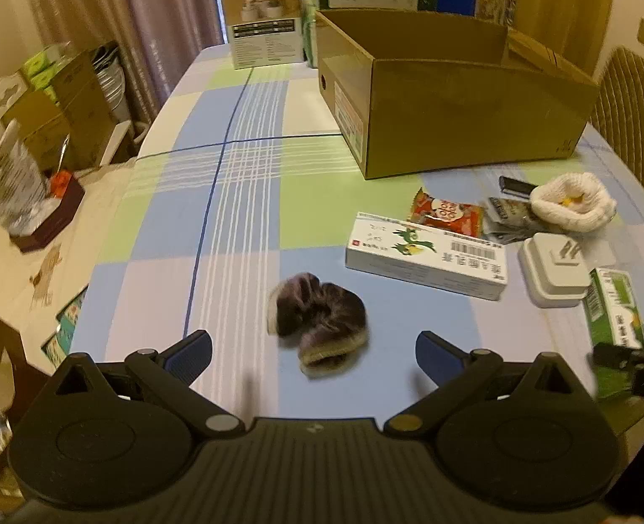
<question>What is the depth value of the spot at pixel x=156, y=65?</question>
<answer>1184 mm</answer>
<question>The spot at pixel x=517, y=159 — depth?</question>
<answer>320 mm</answer>
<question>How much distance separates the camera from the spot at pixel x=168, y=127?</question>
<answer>386 mm</answer>
